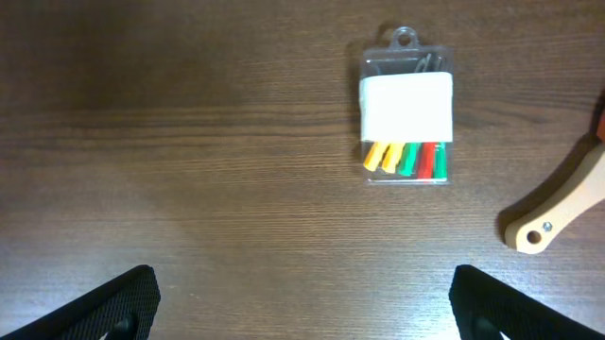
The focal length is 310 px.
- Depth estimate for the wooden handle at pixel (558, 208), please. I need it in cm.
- 23.9 cm
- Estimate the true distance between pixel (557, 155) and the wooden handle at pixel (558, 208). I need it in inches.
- 1.8 in
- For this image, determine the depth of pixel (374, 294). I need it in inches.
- 10.6 in
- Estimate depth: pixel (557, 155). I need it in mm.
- 255 mm
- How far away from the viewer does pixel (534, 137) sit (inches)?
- 10.1 in
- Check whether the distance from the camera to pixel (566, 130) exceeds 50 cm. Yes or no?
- no
